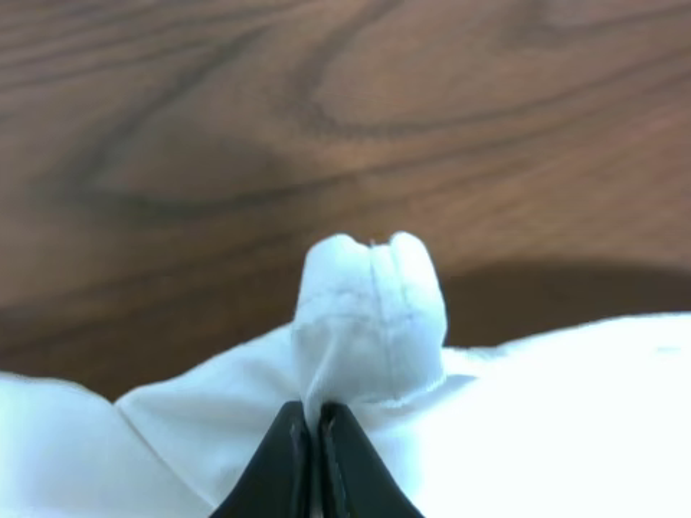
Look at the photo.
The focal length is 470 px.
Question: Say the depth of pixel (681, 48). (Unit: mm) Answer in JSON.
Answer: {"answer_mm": 219}

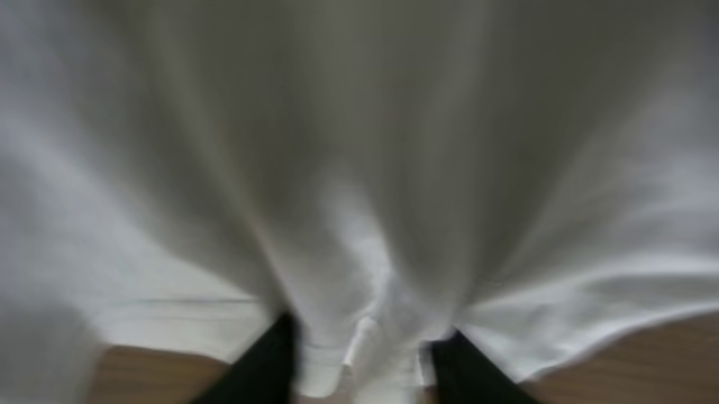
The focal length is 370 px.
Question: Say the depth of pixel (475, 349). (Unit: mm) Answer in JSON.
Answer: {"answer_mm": 70}

